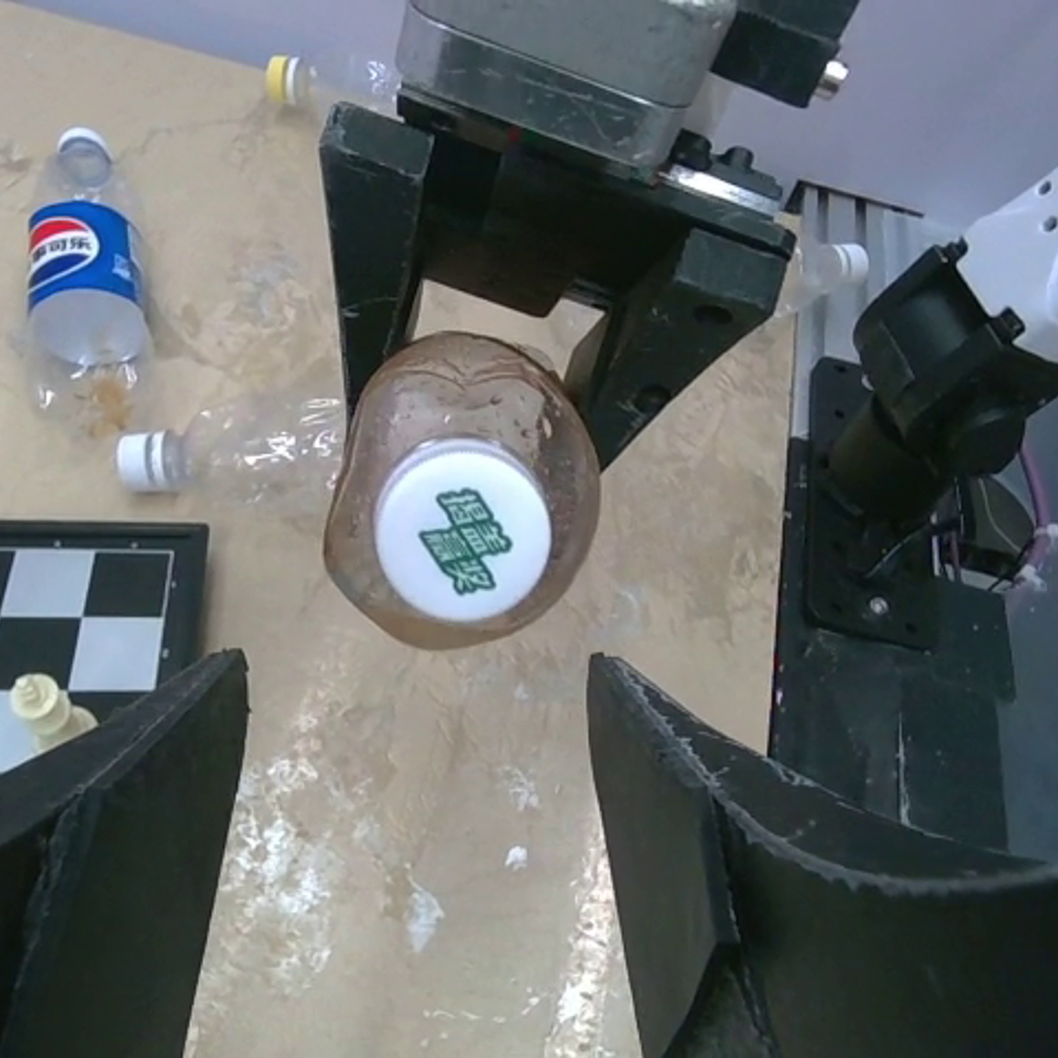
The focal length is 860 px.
Zoomed in at the top of this image and scrolling down, which of the bottle seen at 87,347 or the white cap seen at 459,516 comes into view first? Answer: the bottle
If the white cap seen at 459,516 were nudged slightly to the left from the camera's view, would the white cap seen at 459,516 and the bottle seen at 87,347 end up closer together or further apart? Answer: closer together
Panning which way, right or left, would be a mistake if you want the bottle seen at 87,347 centred in the shot? Answer: right
Claim one: the bottle seen at 87,347 is longer than the white cap seen at 459,516. Claim two: the bottle seen at 87,347 is shorter than the white cap seen at 459,516. Which one can be rejected, claim two or claim one? Answer: claim two
For which would a laser rangefinder at the camera measure a shorter light flight time: the white cap seen at 459,516 or the bottle seen at 87,347? Answer: the white cap
In a depth visualization where nearer surfaces are drawn brighter, which would appear brighter, the white cap seen at 459,516 or the bottle seen at 87,347? Answer: the white cap
